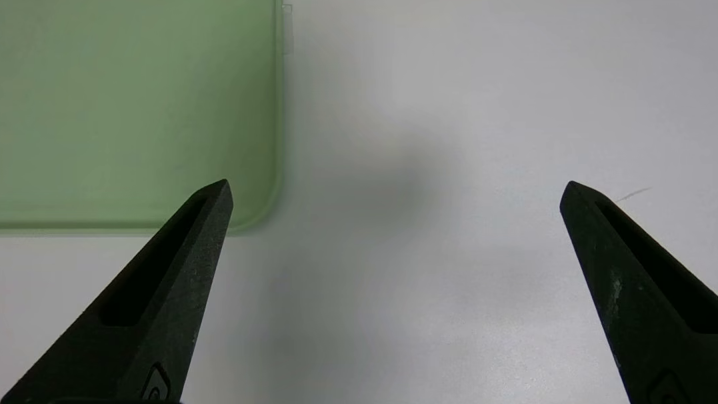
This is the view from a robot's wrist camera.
Between the spot at pixel [47, 123] and the spot at pixel [651, 80], the greater distance from the camera belongs to the spot at pixel [47, 123].
Along the camera's viewing axis, the spot at pixel [535, 261] is twenty-four centimetres out.
The camera sees the spot at pixel [416, 55] at a depth of twenty-six centimetres.
In camera coordinates, the spot at pixel [154, 86] has a depth of twenty-seven centimetres.
